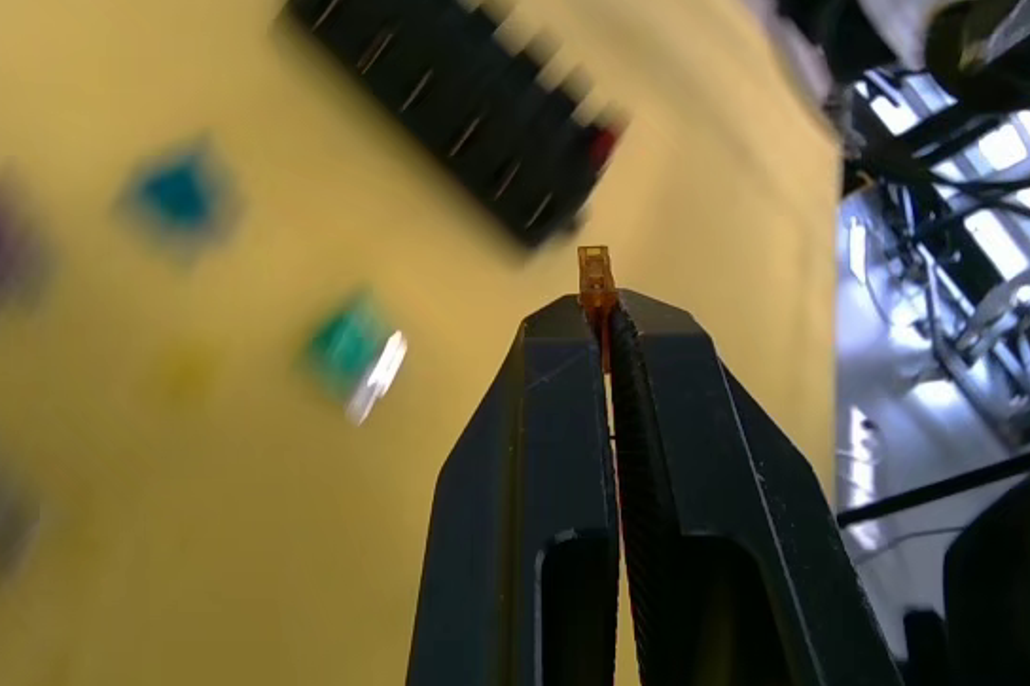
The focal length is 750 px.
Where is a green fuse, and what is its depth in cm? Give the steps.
Location: (355, 351)
Edges: (326, 320), (386, 388)
Size in the image = √((386 − 326)² + (388 − 320)²) = 91 px
Real size ≈ 1.9 cm
Depth = focal length × real size ÷ size in the image = 750 × 1.9 ÷ 91 = 15.7 cm
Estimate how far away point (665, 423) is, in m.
0.068
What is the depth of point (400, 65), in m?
0.195
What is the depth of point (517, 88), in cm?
20.7
